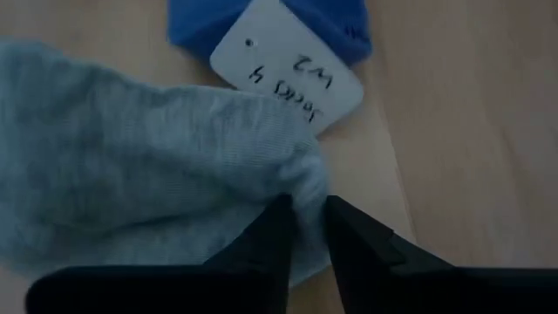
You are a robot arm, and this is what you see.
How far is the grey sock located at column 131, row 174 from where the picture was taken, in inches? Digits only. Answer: 4.1
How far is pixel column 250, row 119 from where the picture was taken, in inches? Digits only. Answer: 4.0
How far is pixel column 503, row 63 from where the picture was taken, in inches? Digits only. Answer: 4.9
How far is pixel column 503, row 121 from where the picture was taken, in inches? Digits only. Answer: 4.7
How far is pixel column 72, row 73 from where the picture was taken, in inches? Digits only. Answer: 4.0
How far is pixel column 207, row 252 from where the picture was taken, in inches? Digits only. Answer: 4.2
